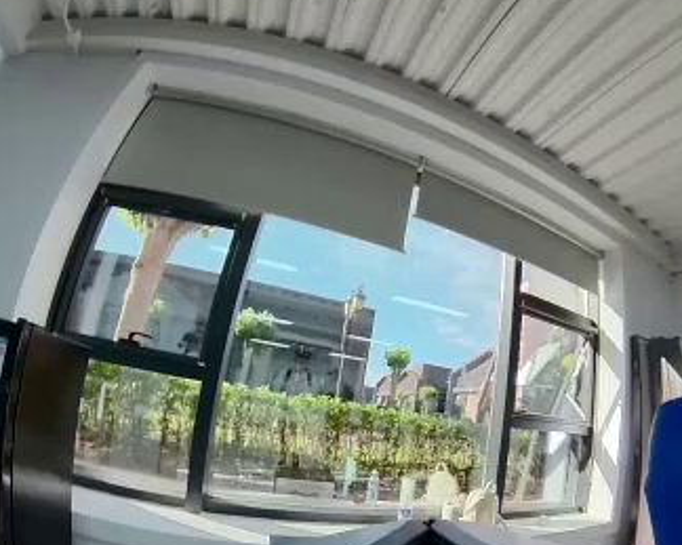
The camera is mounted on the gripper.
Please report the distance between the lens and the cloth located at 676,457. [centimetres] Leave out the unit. 9.1
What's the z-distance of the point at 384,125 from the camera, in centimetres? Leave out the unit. 195.0
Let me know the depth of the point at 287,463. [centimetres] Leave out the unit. 149.3
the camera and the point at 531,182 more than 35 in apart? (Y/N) Y
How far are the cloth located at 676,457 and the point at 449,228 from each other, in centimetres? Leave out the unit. 195.9
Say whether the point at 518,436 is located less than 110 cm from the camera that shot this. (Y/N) N
